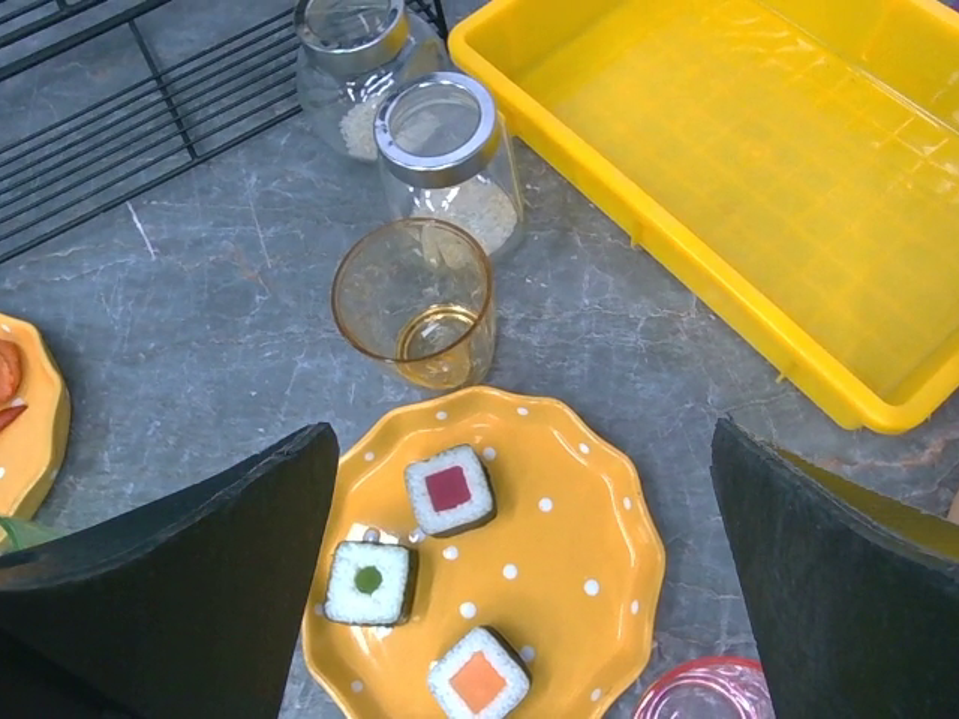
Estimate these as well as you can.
### Can you tell me if the dotted yellow plate at x=550, y=575 is right or left of the yellow tray at x=872, y=179 in this shot?
left

### How should the gripper move sideways to line up with the metal-rimmed jar at x=448, y=168: to the left or to the right?
left

### Toward the yellow tray at x=872, y=179 in the image: is the dotted yellow plate at x=550, y=575 moved up or down?
up

